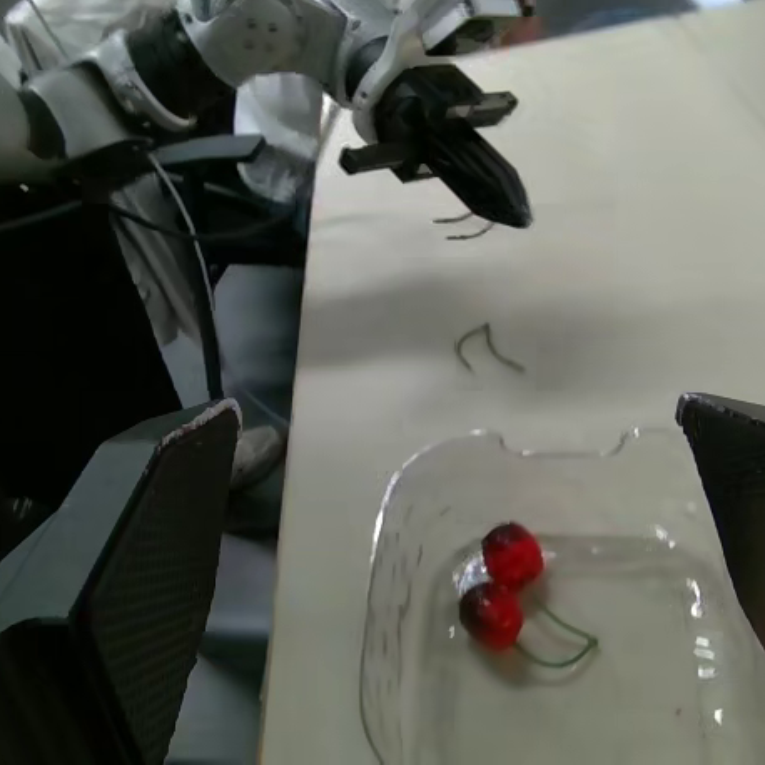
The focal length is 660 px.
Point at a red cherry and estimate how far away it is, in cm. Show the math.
Pixel: (511, 552)
Edge pixels: (494, 528), (528, 582)
Apparent size = √((528 − 494)² + (582 − 528)²) = 64 px
True size ≈ 3.0 cm
Depth = focal length × true size ÷ apparent size = 660 × 3.0 ÷ 64 = 30.9 cm
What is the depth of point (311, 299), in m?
0.507
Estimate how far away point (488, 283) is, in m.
0.473
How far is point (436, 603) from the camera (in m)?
0.328
